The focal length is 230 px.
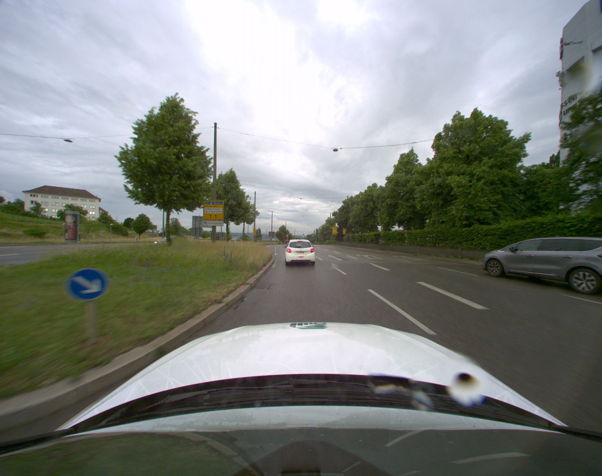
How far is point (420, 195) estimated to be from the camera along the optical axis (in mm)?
23314

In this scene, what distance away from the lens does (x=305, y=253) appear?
39.1ft

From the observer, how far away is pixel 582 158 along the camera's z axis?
1192 cm

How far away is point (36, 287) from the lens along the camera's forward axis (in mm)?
5670

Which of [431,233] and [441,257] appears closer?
[441,257]

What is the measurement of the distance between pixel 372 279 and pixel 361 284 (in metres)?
1.13

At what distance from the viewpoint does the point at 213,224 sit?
20.5 m

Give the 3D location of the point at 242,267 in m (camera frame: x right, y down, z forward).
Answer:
(-2.73, 1.31, 9.77)

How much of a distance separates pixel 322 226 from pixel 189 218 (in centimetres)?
6080

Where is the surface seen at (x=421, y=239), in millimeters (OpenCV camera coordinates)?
(11746, 316, 22690)

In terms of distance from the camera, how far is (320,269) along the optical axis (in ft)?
37.1

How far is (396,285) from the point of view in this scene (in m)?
7.16

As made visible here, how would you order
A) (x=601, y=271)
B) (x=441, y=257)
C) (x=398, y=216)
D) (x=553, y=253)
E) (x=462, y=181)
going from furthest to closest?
(x=398, y=216)
(x=441, y=257)
(x=462, y=181)
(x=553, y=253)
(x=601, y=271)

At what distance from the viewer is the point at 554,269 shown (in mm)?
7180

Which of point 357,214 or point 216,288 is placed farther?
point 357,214

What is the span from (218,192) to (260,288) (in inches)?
920

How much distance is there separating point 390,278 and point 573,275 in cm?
507

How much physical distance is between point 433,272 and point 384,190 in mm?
21858

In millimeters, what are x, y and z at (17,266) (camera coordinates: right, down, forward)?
(-10442, 1073, 8171)

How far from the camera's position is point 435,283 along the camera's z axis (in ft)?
24.9

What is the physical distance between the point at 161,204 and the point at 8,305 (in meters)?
11.1

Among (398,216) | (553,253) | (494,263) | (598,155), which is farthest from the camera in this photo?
(398,216)

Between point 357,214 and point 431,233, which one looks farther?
point 357,214
